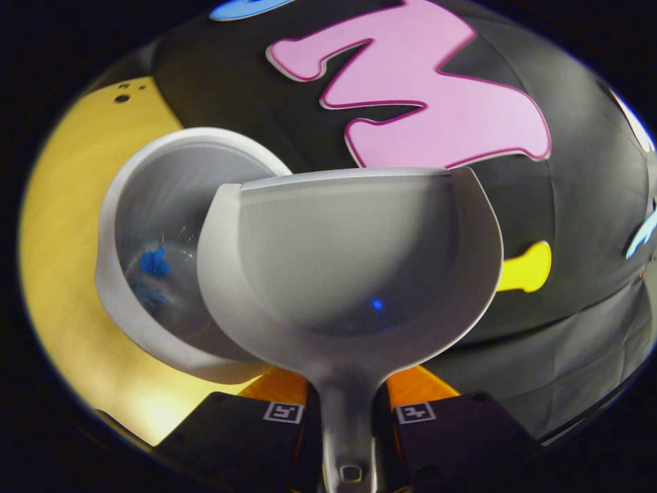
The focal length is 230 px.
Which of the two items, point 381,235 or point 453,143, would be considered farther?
point 453,143

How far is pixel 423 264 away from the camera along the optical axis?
5.58 inches

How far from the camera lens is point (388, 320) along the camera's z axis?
136 millimetres

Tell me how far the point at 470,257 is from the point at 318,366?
0.397ft

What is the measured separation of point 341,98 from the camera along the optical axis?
24.0 cm

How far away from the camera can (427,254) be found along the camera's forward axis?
143 mm

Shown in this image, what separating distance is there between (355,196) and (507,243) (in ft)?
1.07

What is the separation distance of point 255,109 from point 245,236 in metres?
0.26

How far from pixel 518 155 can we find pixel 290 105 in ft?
1.15

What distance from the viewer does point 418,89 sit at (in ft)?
0.67

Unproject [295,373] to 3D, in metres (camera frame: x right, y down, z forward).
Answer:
(-0.019, 0.075, 0.098)

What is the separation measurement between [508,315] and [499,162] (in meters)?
0.43

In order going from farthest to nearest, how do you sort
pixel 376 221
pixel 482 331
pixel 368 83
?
pixel 482 331 > pixel 368 83 > pixel 376 221

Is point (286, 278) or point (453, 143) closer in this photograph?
point (286, 278)

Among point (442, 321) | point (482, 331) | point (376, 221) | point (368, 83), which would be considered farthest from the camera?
point (482, 331)

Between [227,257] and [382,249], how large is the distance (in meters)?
0.11

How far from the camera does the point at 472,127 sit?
21.1 cm

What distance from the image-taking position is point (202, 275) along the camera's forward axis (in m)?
0.12

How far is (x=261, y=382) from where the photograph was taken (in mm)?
87

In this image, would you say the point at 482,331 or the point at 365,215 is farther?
the point at 482,331

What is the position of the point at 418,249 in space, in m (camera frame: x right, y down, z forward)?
(0.063, 0.002, 0.145)

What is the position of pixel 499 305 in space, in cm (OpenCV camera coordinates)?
(39.8, 15.7, 38.6)

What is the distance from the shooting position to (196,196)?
7.65 inches
